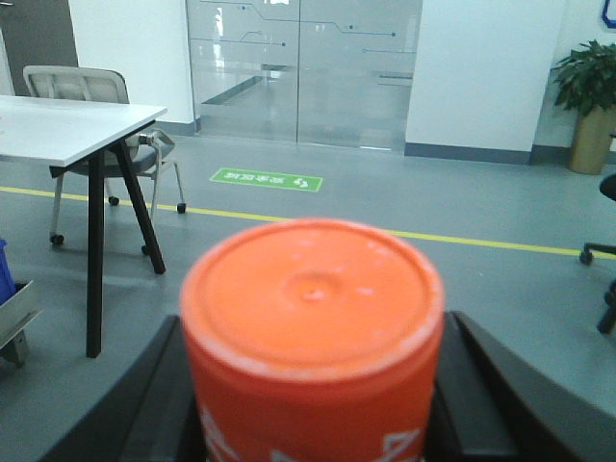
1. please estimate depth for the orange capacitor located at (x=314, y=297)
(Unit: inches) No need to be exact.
Roughly 3 inches.
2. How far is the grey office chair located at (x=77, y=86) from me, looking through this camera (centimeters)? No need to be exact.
The camera is 201 centimeters from the grey office chair located at (x=77, y=86).
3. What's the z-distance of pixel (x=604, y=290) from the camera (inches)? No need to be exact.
Depth: 84 inches.
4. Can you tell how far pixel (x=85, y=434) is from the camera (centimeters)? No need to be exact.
That's 8 centimeters.
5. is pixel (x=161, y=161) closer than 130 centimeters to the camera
no
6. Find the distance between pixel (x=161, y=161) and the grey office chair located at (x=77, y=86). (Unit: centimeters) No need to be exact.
They're about 49 centimeters apart.
